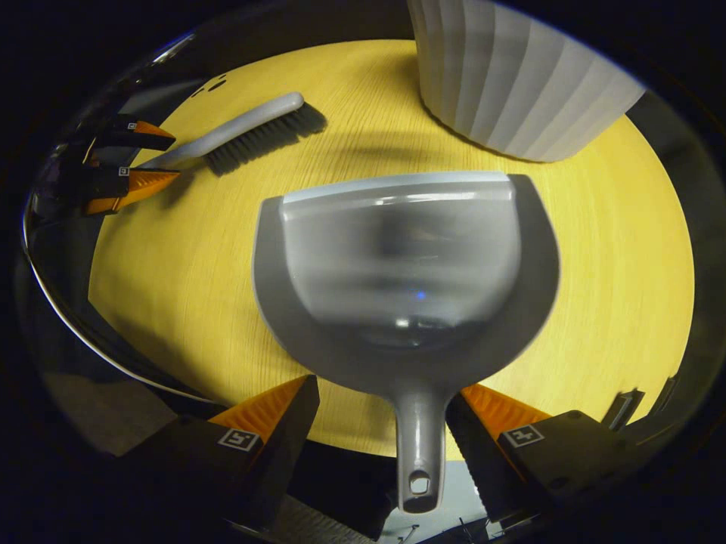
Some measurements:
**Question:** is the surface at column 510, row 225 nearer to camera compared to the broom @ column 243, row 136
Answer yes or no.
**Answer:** Yes

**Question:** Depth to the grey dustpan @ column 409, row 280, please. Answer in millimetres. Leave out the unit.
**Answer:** 165

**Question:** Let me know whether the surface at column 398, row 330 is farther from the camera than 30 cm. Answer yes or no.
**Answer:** No

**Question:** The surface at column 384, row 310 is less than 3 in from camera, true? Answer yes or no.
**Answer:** No

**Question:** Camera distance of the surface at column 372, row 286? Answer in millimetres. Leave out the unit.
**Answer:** 167

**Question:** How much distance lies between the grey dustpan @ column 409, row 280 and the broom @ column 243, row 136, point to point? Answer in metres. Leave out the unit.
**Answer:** 0.226

